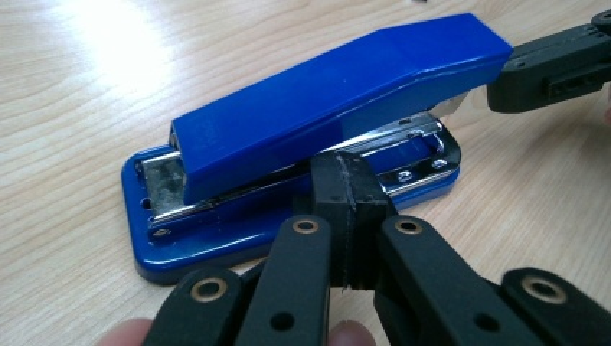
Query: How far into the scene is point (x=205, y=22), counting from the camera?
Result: roughly 7.3 in
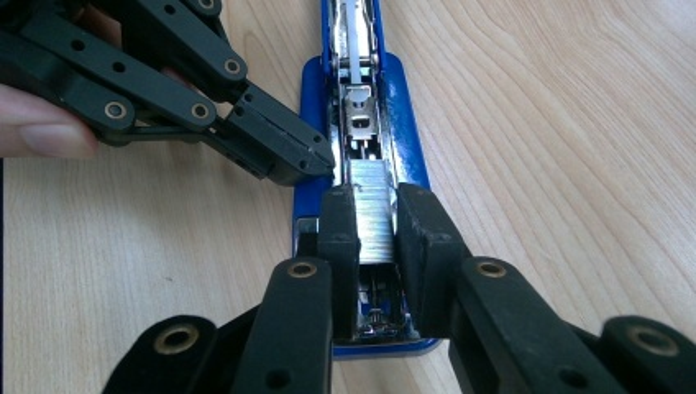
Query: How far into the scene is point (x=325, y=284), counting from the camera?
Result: roughly 2.5 in
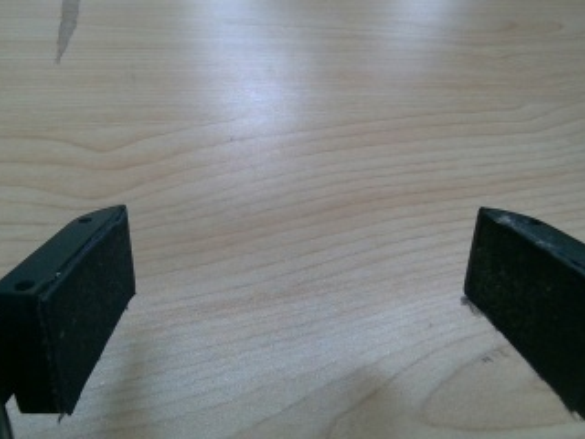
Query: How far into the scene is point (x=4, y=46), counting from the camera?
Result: roughly 7.2 in
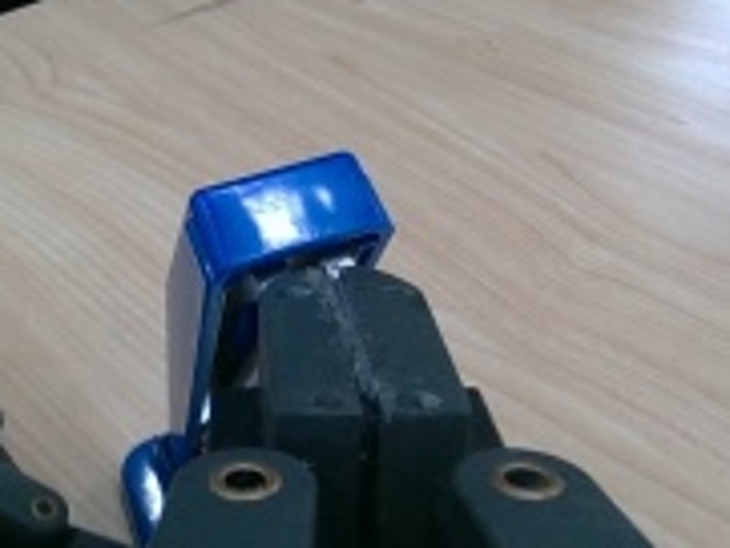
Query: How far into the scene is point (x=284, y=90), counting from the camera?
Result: roughly 15.2 in
